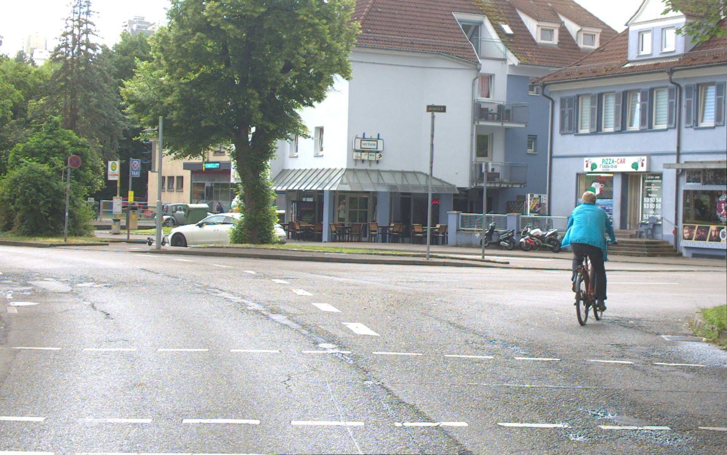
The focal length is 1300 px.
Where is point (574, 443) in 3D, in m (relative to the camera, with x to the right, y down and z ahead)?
(1.38, 1.41, 8.35)

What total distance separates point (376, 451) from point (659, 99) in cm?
4564

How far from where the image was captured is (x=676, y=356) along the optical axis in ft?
46.0

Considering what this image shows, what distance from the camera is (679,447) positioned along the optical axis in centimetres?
837

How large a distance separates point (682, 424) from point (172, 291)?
43.0ft

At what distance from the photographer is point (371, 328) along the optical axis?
1555 cm

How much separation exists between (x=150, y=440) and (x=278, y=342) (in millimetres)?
5504

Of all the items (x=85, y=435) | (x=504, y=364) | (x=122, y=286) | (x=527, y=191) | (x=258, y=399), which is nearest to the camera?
(x=85, y=435)

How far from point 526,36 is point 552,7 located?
392 centimetres

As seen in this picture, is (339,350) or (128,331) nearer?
(339,350)

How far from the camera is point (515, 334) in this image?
51.1 feet

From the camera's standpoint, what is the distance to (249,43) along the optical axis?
3863 cm

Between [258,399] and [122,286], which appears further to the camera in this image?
[122,286]

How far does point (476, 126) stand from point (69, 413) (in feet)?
173

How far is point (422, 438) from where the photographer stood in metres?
8.43

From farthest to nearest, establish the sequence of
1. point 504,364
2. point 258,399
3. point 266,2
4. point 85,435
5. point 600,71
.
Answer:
point 600,71 > point 266,2 > point 504,364 > point 258,399 > point 85,435

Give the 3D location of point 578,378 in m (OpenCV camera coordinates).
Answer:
(1.97, 1.40, 11.80)

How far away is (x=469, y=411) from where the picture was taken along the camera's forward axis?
9508mm

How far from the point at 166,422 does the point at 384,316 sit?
886 centimetres

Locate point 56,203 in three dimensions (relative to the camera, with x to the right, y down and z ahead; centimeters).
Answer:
(-1067, -68, 4544)

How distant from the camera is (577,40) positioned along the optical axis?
65.9 m

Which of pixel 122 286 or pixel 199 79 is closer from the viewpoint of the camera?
pixel 122 286

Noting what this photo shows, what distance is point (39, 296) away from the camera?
1949cm
